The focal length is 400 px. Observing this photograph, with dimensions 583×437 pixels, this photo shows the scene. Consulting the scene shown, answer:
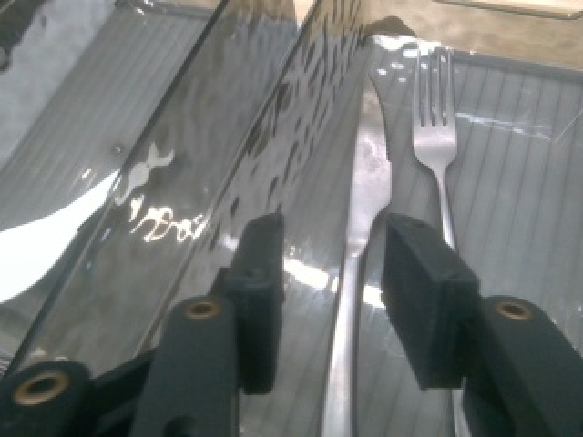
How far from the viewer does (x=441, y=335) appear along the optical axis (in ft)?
0.242

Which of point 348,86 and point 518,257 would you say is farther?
point 348,86

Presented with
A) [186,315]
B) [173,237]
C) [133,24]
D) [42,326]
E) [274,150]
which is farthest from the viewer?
[133,24]

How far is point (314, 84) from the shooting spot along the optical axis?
19.6 centimetres

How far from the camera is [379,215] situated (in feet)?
0.678

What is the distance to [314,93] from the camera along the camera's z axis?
0.200m

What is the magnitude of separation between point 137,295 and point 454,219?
159 millimetres

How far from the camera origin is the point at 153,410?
0.051m

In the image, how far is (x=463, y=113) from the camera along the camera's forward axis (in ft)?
0.740

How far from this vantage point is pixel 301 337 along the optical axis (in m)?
0.190

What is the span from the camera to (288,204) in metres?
0.216

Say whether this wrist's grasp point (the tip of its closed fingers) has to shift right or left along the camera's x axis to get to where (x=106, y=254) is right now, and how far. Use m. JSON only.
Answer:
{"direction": "left", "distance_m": 0.082}

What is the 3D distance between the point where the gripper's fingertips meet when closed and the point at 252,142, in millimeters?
58

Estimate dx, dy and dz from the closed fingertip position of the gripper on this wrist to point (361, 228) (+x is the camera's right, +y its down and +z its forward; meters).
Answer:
(0.024, -0.002, 0.082)

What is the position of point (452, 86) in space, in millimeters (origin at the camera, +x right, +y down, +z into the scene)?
(96, -79, 233)

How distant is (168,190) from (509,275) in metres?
0.165

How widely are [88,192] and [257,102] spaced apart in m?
0.116

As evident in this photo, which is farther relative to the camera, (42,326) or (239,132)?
(239,132)

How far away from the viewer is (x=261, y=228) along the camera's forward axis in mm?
100

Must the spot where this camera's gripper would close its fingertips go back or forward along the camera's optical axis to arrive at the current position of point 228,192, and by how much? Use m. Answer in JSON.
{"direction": "forward", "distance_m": 0.032}

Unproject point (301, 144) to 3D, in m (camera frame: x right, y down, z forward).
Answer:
(0.005, -0.038, 0.206)

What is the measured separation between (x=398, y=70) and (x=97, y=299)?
208 millimetres

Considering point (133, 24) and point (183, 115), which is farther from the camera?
point (133, 24)

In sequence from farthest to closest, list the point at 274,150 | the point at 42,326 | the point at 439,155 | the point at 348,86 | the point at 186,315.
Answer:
the point at 348,86
the point at 439,155
the point at 274,150
the point at 42,326
the point at 186,315

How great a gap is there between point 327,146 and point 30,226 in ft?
0.562

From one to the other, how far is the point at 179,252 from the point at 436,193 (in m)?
0.138

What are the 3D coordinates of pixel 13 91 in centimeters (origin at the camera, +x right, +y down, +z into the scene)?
(-17.6, -8.1, 25.3)
